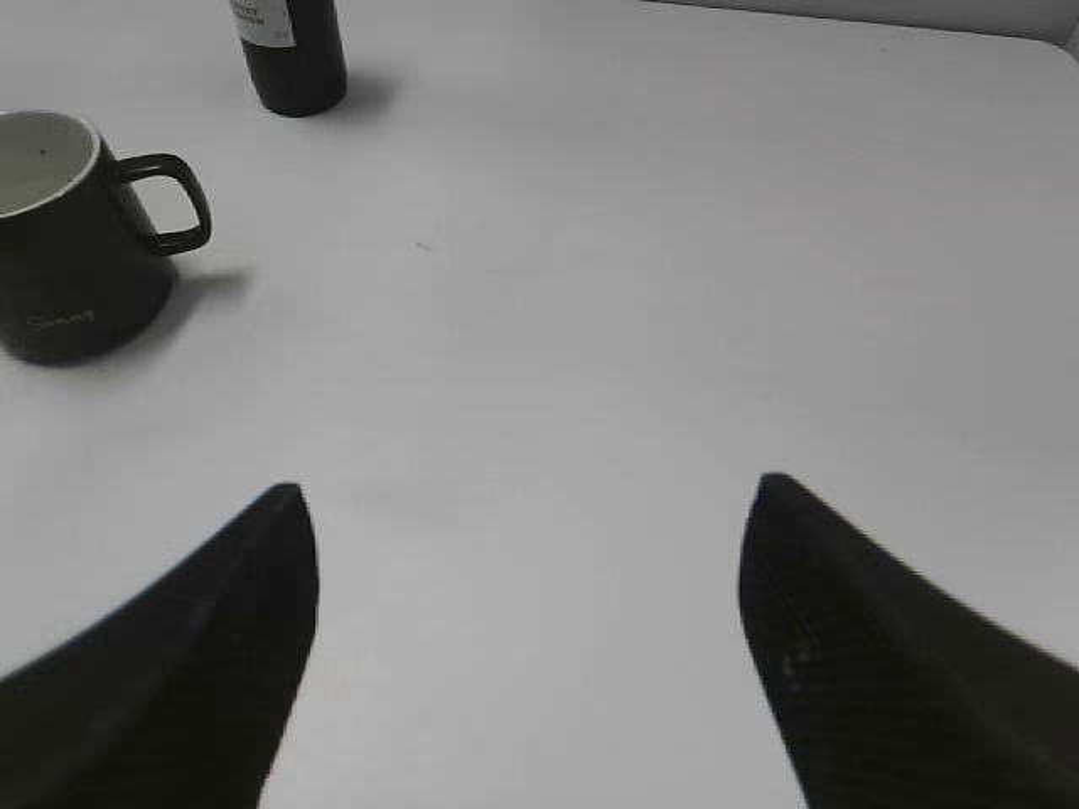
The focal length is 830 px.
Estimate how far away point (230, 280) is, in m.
0.43
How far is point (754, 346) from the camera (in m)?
0.41
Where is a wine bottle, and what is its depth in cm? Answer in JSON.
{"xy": [289, 51], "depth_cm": 48.9}
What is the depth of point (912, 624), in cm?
8.2
